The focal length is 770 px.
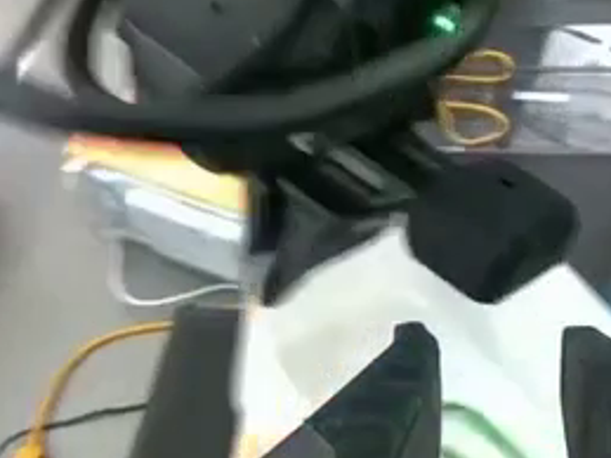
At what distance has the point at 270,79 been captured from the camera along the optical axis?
208 millimetres

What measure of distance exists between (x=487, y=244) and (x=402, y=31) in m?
0.068

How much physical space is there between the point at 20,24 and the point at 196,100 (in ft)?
7.348

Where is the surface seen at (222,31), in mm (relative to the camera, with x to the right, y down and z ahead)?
(-21, -53, 211)

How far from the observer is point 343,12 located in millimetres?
215

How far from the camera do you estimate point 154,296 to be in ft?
5.093

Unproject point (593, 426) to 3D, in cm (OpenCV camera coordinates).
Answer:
(3.4, 2.3, 8.6)

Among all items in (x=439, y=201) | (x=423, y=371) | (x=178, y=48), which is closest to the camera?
(x=423, y=371)

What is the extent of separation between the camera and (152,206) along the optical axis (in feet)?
4.759

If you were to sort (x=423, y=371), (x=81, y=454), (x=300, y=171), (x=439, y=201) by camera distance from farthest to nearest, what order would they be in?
1. (x=81, y=454)
2. (x=300, y=171)
3. (x=439, y=201)
4. (x=423, y=371)

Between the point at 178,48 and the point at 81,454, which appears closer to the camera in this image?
the point at 178,48

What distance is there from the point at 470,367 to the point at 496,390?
0.72 inches

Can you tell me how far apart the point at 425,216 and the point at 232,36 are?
76 millimetres

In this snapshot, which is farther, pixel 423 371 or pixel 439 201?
pixel 439 201

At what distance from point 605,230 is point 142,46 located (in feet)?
1.146

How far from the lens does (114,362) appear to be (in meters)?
1.475

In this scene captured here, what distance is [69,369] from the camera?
1483 millimetres

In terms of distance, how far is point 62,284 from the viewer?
161.5cm

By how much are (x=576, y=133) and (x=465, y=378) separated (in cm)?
21.9

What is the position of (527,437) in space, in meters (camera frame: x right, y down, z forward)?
(0.115, 0.109, 0.384)

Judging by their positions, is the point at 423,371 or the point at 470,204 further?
the point at 470,204

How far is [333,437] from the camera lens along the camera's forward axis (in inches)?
2.84

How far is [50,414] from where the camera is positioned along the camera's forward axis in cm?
142.6
